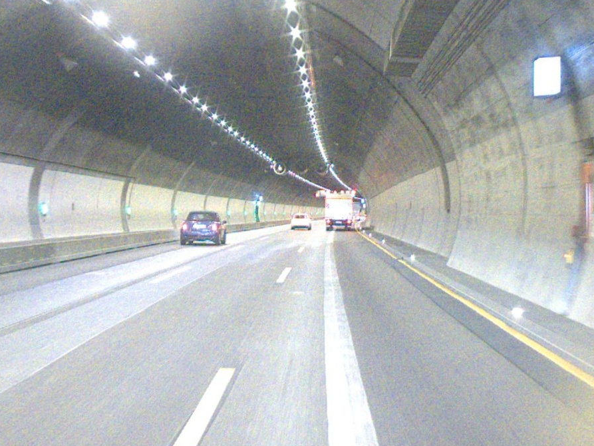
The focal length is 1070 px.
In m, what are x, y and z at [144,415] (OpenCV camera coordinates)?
(-1.15, 1.38, 8.16)

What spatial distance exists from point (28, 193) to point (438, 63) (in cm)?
2618

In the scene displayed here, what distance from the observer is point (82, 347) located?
1199 cm

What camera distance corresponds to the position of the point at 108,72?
43.9m

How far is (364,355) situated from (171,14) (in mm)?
28079

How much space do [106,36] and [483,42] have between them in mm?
21244

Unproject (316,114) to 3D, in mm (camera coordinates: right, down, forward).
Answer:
(1196, -6415, 66547)

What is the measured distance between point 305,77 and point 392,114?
960 centimetres

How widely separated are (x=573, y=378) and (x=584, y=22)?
5417mm

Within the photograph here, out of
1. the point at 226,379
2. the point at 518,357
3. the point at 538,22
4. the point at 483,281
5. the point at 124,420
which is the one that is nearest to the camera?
the point at 124,420

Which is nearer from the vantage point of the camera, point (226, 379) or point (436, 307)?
point (226, 379)

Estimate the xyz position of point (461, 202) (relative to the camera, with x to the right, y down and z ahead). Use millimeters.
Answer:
(4535, -554, 29441)

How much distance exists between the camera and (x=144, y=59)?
4482 cm

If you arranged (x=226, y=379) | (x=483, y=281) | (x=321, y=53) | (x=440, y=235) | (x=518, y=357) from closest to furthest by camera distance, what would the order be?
(x=226, y=379) → (x=518, y=357) → (x=483, y=281) → (x=440, y=235) → (x=321, y=53)

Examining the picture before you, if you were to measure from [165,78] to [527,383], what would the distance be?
4207cm

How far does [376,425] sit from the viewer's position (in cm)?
786

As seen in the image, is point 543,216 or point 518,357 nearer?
point 518,357

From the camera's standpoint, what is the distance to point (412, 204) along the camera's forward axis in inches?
2096

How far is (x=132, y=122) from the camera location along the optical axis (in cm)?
5691

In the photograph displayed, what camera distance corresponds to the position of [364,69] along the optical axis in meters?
38.4

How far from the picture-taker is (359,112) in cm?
5331

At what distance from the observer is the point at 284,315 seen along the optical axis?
16040 millimetres

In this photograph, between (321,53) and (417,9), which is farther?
(321,53)
